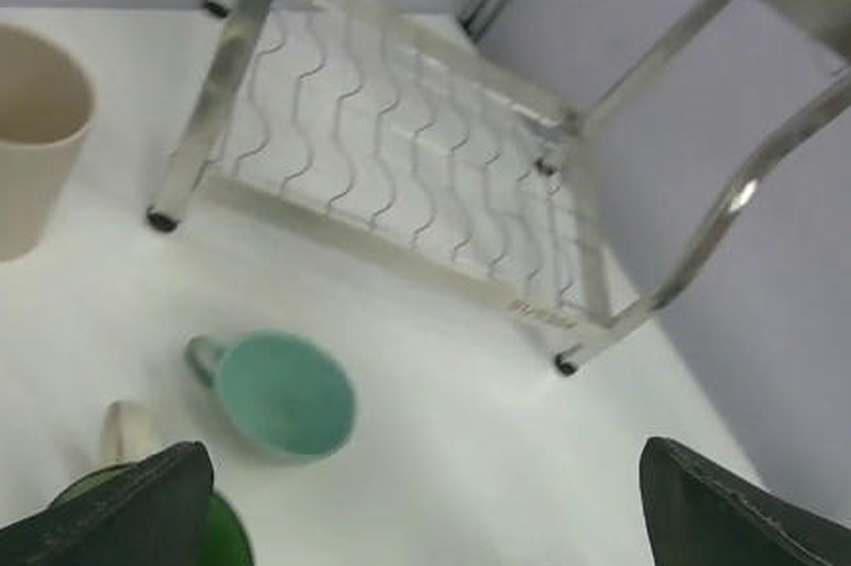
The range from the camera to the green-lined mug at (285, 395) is 521 millimeters.
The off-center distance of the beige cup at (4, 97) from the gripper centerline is 247 millimeters to the left.
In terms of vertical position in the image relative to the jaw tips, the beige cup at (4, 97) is further up.
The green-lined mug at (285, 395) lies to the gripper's left.
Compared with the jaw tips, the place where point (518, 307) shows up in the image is higher.
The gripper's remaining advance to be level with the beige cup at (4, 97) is 317 millimeters.
